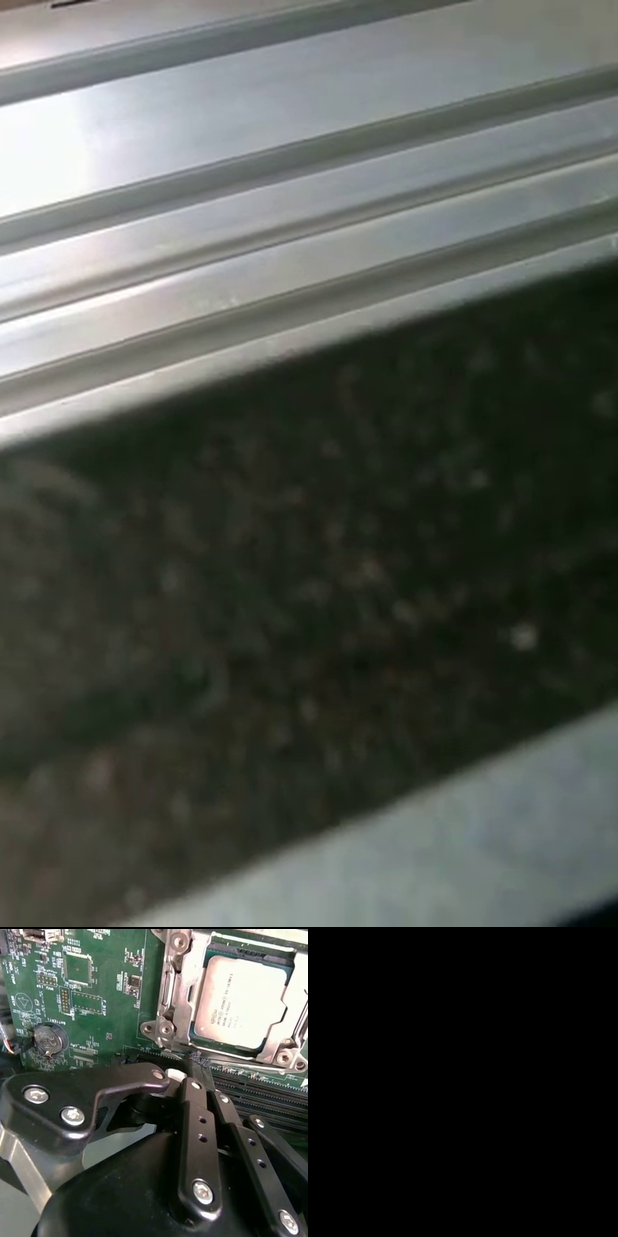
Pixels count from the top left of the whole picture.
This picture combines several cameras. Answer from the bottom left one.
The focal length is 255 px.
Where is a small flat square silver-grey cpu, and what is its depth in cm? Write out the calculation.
Pixel: (244, 1000)
Endpoints: (233, 1044), (252, 962)
Apparent span = √((252 - 233)² + (1044 - 962)²) = 84 px
Real span ≈ 4.3 cm
Distance from the camera = focal length × real span / apparent span = 255 × 4.3 / 84 = 13.1 cm
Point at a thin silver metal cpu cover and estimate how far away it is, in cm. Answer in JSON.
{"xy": [180, 987], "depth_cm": 13.3}
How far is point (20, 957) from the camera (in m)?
0.149
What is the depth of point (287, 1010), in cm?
12.9
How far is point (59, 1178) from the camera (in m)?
0.065
